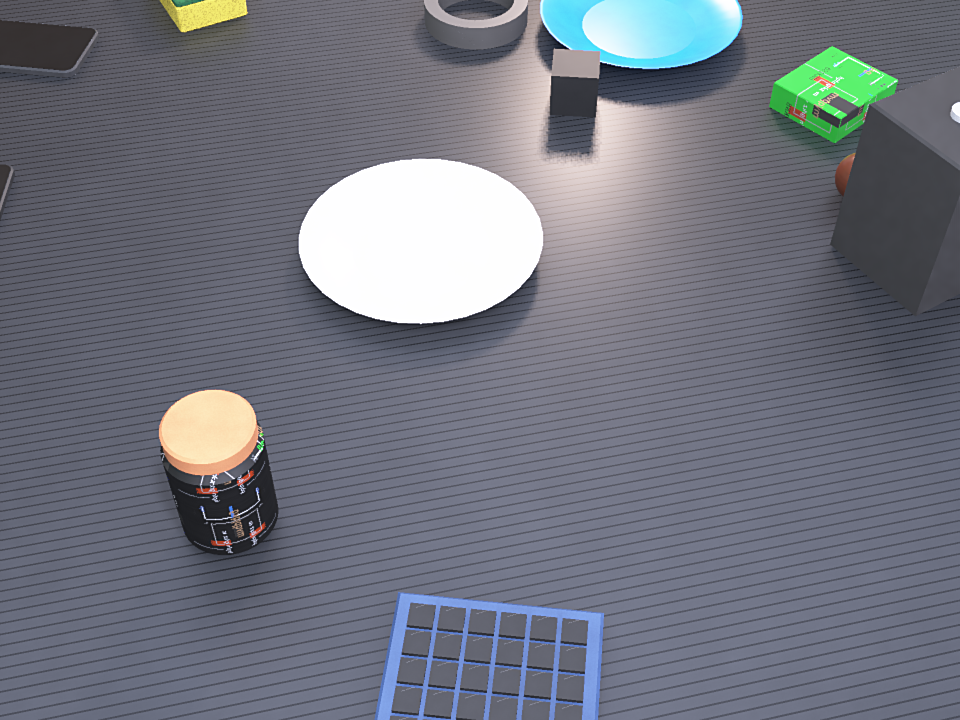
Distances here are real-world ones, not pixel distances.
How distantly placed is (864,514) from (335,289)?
0.424 metres

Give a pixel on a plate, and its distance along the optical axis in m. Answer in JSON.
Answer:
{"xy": [420, 241], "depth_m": 1.018}

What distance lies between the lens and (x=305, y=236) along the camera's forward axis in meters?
1.003

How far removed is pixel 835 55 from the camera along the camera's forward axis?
45.47 inches

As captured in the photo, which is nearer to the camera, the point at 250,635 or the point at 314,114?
the point at 250,635

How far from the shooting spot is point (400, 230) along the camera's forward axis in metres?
1.027

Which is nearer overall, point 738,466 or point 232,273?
point 738,466

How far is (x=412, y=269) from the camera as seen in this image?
99.5cm

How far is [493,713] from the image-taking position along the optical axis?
72.4cm

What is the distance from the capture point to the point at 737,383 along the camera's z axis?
3.014 feet

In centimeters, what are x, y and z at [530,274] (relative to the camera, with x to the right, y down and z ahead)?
(4.0, -6.7, 97.2)

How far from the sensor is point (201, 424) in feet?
2.496

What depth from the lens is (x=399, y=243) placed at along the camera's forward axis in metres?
1.016

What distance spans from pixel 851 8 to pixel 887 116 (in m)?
0.406

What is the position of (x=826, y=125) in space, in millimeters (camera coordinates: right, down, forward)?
(309, -209, 1106)

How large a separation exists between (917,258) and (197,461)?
0.552 metres

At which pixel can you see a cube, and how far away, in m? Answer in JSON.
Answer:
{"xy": [574, 83], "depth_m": 1.112}

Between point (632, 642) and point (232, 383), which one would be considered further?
point (232, 383)

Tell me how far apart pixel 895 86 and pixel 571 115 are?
0.297 metres
